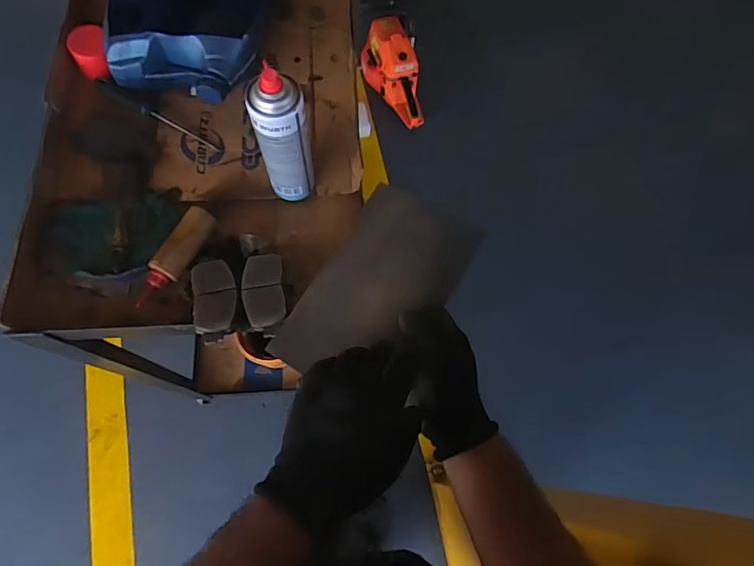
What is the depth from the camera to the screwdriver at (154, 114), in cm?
74.9
